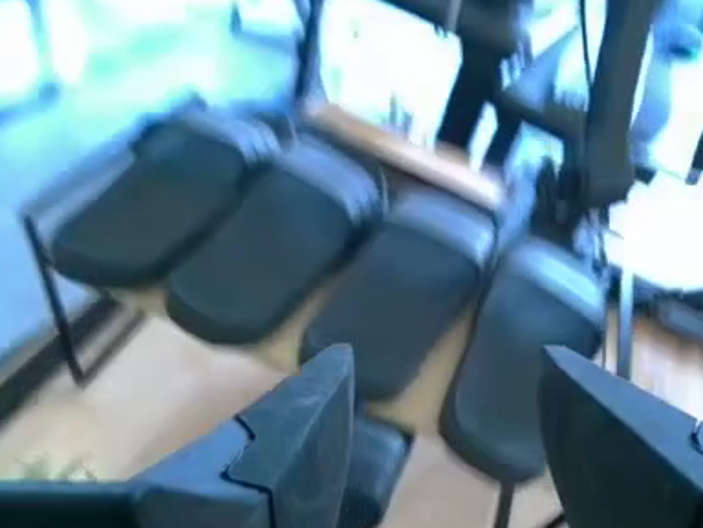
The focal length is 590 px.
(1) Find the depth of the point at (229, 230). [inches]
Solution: The camera is 16in from the point at (229, 230).
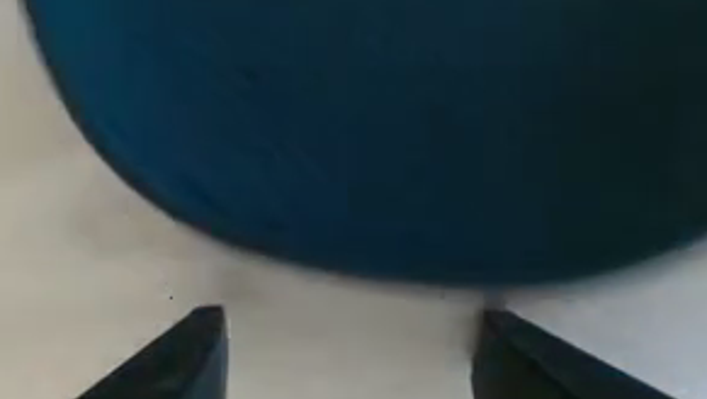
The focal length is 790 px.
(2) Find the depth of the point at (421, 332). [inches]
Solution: The camera is 4in from the point at (421, 332).
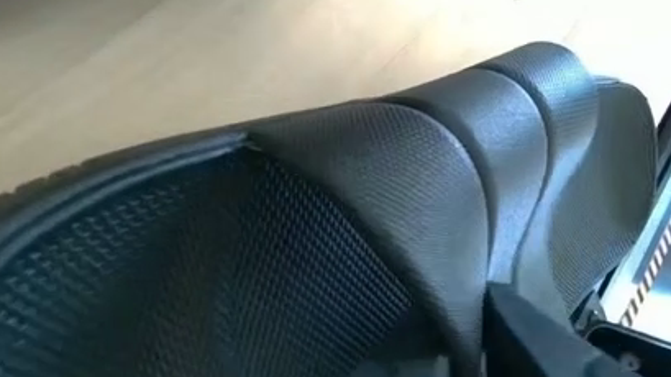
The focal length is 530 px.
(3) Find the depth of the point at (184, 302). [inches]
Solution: The camera is 4in from the point at (184, 302).
